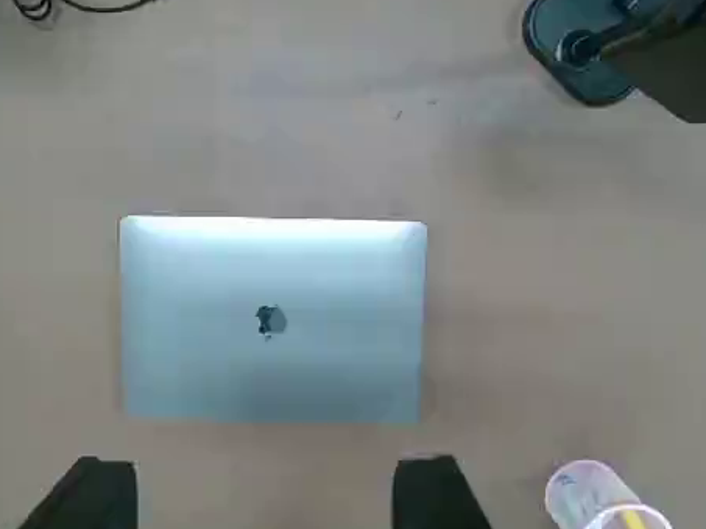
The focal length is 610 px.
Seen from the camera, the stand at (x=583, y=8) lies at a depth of 0.575 metres.
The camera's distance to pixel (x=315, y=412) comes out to 0.627 metres.
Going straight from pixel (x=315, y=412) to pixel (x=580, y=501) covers 0.278 metres.
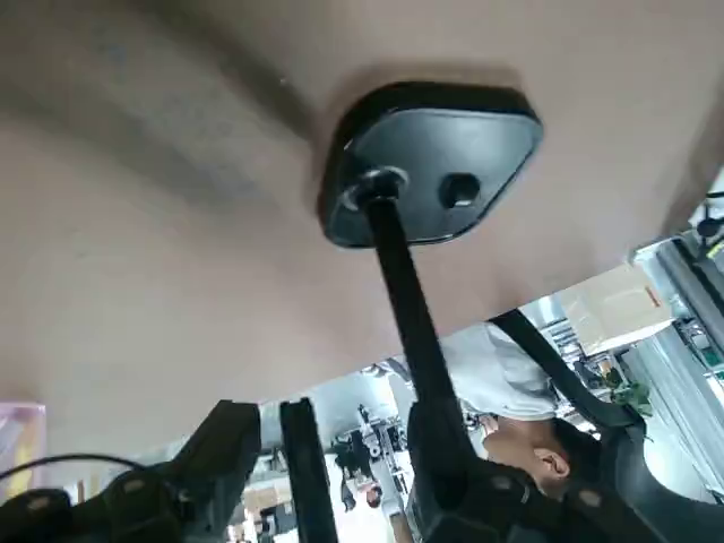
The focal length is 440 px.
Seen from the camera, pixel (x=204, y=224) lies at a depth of 0.264 metres.
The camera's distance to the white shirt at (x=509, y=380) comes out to 0.766 metres.
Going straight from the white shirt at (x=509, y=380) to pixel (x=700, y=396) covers 5.489 metres.
